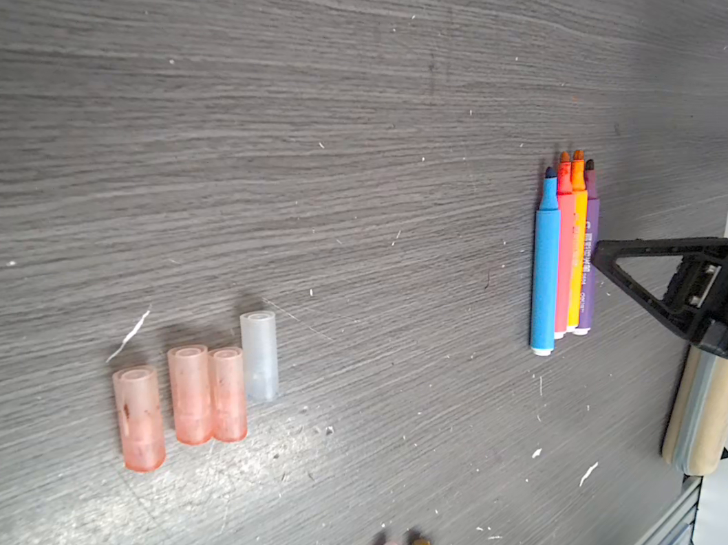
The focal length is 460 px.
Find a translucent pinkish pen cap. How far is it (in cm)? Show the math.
Location: (138, 379)
Edge pixels: (133, 367), (146, 471)
Size in pixels = √((146 - 133)² + (471 - 367)²) = 105 px
Real size ≈ 3.8 cm
Depth = focal length · real size / size in pixels = 460 · 3.8 / 105 = 16.6 cm
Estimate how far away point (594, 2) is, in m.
0.314
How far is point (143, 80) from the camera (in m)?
0.164
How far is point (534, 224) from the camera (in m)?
0.320
